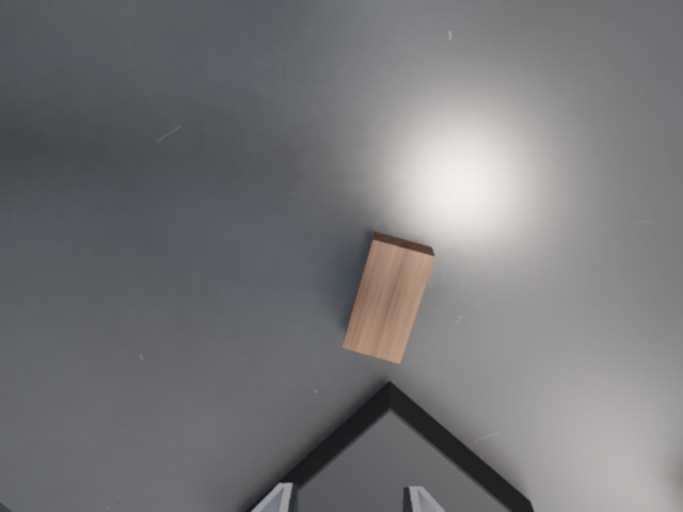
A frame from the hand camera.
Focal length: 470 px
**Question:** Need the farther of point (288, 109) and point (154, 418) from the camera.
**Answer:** point (154, 418)

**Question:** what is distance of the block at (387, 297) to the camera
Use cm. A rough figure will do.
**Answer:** 19 centimetres

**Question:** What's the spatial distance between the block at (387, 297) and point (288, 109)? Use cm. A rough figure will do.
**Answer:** 8 centimetres

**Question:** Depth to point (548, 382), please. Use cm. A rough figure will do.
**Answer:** 21 centimetres

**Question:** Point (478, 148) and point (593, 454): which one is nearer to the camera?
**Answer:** point (478, 148)

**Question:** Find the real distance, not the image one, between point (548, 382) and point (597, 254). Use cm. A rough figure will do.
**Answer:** 6 centimetres

